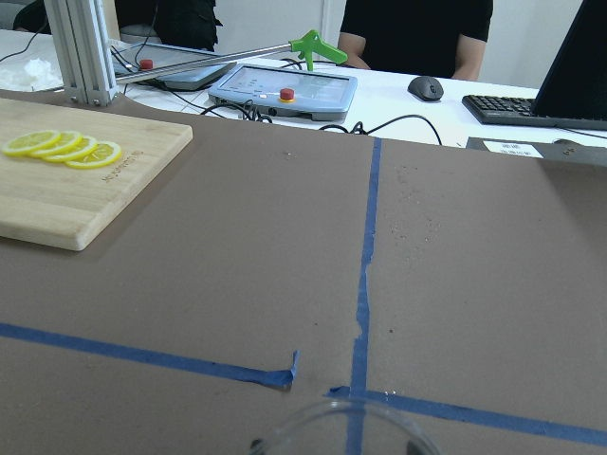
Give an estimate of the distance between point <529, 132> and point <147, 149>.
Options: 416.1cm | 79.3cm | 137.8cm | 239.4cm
79.3cm
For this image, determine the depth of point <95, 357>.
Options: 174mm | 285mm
285mm
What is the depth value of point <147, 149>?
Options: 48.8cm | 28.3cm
48.8cm
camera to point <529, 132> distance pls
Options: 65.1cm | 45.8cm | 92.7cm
92.7cm
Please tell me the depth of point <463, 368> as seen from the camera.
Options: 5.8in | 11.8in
11.8in
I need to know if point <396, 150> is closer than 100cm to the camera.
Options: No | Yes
Yes
